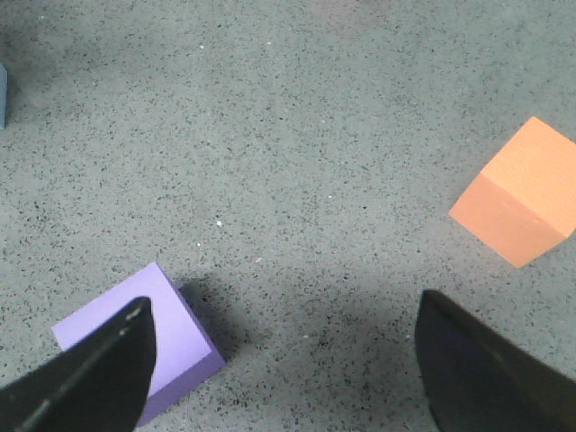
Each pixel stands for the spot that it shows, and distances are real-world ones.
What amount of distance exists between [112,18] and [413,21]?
0.272 m

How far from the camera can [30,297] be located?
29.7cm

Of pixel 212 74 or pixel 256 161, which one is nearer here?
pixel 256 161

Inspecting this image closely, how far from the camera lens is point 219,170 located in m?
0.339

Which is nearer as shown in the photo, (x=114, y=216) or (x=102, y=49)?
(x=114, y=216)

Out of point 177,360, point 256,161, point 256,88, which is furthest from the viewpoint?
point 256,88

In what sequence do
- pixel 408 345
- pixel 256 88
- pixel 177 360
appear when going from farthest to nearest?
pixel 256 88
pixel 408 345
pixel 177 360

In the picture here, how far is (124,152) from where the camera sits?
0.344 meters

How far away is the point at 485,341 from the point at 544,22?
0.424 meters

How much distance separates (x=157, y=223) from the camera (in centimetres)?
32.0

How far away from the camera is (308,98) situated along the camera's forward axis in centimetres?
36.8

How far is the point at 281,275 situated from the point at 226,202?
6.9 cm

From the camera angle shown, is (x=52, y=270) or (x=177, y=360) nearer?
(x=177, y=360)

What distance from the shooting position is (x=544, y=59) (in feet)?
1.270

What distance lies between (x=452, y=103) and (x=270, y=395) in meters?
0.266

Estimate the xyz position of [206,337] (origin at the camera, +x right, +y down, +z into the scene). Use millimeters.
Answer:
(-44, 74, 251)

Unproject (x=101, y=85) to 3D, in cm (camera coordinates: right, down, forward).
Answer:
(-15.3, -9.9, 37.1)

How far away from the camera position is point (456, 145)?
13.78 inches

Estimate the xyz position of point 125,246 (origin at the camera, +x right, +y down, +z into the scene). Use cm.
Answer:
(-11.2, 2.8, 31.2)

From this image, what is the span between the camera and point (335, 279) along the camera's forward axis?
30.4 cm

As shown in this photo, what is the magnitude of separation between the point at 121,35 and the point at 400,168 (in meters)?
0.268

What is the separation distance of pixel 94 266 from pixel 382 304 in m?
0.198

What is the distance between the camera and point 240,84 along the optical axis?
373mm
